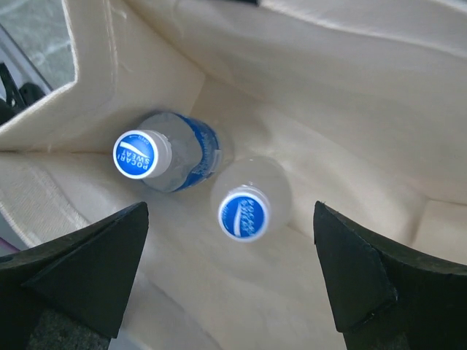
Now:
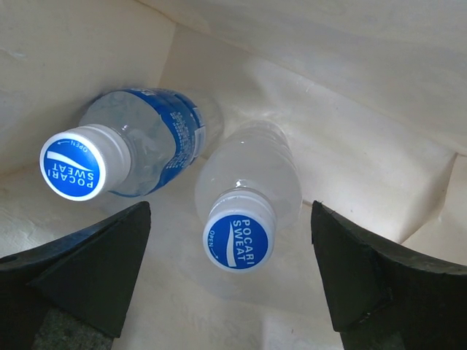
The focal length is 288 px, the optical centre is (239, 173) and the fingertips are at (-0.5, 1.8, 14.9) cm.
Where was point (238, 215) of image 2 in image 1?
[246, 197]
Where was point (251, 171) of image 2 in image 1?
[255, 178]
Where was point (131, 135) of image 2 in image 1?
[172, 143]
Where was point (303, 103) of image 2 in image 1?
[301, 146]
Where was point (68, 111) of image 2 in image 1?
[132, 117]
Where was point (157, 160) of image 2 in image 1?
[187, 163]
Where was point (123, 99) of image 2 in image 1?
[170, 118]
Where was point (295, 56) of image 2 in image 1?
[297, 105]
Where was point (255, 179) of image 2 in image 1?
[258, 183]
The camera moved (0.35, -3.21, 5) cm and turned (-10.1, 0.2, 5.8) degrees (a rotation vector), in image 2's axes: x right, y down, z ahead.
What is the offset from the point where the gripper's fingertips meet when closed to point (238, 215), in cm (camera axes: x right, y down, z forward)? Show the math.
Match in image 1: (246, 197)
Lens distortion: small
With the camera's turn undone = (246, 197) rotated by (10.1, -0.2, -5.8) degrees = (245, 145)
Shift in y = 145 - 215 = -70 px
Pixels from centre = 145 - 173 = -28 px
Depth = (focal length * move down - pixels from centre * move ahead) / shift = (288 * (-3.21) - (-28) * 5) / (-70) = (-924.48 - (-140)) / (-70) = -784.48 / (-70) = 11.2 cm
Right of the camera = (x - centre x) * depth / focal length = (238 - 239) * 11.2 / 288 = 0.0 cm
Down from the camera = (y - centre y) * depth / focal length = (215 - 173) * 11.2 / 288 = 1.6 cm
Offset = (right, down, depth) - fingertips = (0.0, 1.6, 11.2) - (-0.5, 1.8, 14.9) = (0.5, -0.2, -3.7) cm
Between the fingers? no
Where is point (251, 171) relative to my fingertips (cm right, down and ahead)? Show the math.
Match in image 1: (255, 178)
Lens distortion: small
With the camera's turn undone = (255, 178) rotated by (10.1, -0.2, -5.8) degrees = (252, 125)
Shift in y = 125 - 171 = -46 px
Pixels from centre = 125 - 173 = -48 px
Depth = (focal length * move down - pixels from centre * move ahead) / shift = (288 * (-3.21) - (-48) * 5) / (-46) = (-924.48 - (-240)) / (-46) = -684.48 / (-46) = 14.9 cm
Right of the camera = (x - centre x) * depth / focal length = (251 - 239) * 14.9 / 288 = 0.6 cm
Down from the camera = (y - centre y) * depth / focal length = (171 - 173) * 14.9 / 288 = -0.1 cm
Offset = (right, down, depth) - fingertips = (0.6, -0.1, 14.9) - (-0.5, 1.8, 14.9) = (1.1, -1.9, 0.0) cm
Between the fingers? maybe
